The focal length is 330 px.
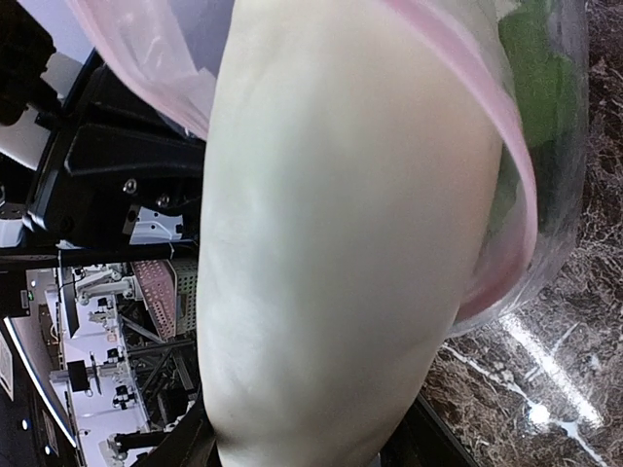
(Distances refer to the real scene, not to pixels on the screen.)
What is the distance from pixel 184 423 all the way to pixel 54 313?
15.690 feet

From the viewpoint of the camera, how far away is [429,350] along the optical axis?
6.0 cm

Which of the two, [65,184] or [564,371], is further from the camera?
[564,371]

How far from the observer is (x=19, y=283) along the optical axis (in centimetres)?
69.2

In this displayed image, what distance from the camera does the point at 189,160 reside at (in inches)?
3.89

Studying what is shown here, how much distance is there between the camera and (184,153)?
9.9 centimetres

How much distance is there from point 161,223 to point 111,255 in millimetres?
352

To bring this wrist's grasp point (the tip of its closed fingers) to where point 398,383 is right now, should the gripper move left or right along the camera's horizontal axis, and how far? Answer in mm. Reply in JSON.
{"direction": "right", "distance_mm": 19}

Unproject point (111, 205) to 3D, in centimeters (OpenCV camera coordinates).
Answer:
(-8.6, -1.3, 13.3)

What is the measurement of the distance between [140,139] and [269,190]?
75 mm

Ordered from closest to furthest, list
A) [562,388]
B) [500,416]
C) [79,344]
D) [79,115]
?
[79,115], [562,388], [500,416], [79,344]

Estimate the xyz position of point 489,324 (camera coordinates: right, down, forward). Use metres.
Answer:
(0.171, 0.083, 0.266)

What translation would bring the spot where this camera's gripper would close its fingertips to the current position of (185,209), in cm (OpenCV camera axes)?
(-5.4, -6.3, 5.3)

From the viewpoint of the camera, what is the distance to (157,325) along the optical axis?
776 mm

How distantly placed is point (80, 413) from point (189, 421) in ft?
12.84

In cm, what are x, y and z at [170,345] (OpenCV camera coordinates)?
(-150.0, 127.4, 346.2)

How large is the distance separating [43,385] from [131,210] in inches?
177.23

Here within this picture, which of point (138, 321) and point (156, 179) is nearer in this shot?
point (156, 179)

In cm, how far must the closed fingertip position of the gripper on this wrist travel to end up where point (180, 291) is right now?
75.6

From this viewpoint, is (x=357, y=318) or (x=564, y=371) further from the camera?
(x=564, y=371)

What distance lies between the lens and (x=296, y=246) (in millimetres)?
50

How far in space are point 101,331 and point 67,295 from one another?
125.04 inches

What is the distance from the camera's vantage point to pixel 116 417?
2816 millimetres

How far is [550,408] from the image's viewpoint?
0.21 metres

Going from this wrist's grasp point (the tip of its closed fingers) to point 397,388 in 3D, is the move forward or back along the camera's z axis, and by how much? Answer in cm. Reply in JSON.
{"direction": "back", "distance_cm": 3.4}

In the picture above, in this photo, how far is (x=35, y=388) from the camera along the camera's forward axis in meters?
2.84

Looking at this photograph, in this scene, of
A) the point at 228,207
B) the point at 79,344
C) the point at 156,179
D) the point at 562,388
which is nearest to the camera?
the point at 228,207
